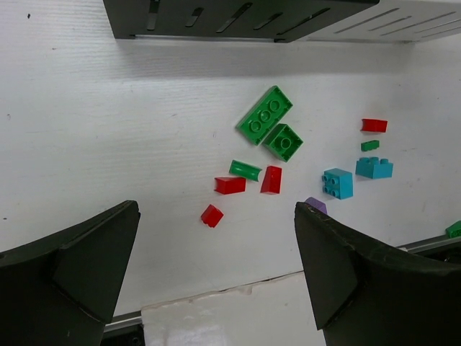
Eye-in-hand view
After mirroring the image top-to-bottom, on which side of the gripper, right or left, would the red lego at pixel (272, 178) sit?
Right.
If the gripper slid straight sideways into the green brick at pixel (274, 104), which side of the green brick at pixel (274, 104), as the camera sees it, would not take the hit, right or left?
Right.
Is nudging the green brick at pixel (274, 104) to the right in the camera frame the way to close the gap between it and the gripper?
No.
